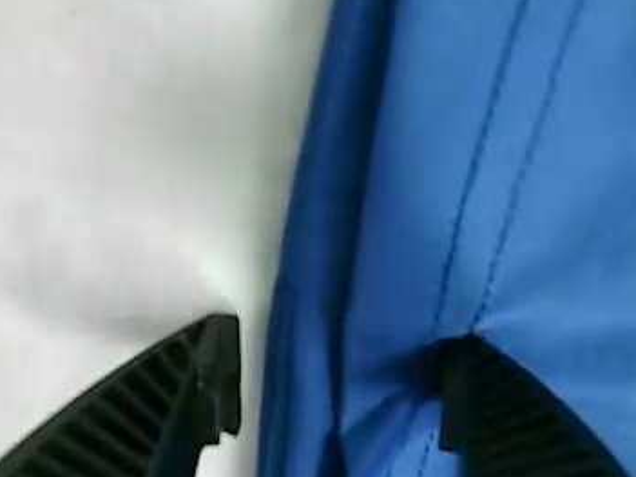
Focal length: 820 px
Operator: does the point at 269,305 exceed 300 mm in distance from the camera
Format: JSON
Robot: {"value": false}
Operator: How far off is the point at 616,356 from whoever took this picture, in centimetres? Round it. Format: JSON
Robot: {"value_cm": 14}
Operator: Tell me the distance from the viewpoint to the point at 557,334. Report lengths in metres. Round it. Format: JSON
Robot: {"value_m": 0.13}
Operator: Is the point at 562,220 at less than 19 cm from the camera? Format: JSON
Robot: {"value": true}
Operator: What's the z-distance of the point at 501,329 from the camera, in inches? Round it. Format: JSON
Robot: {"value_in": 5}
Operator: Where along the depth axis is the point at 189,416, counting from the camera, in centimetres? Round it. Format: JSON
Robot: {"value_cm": 11}
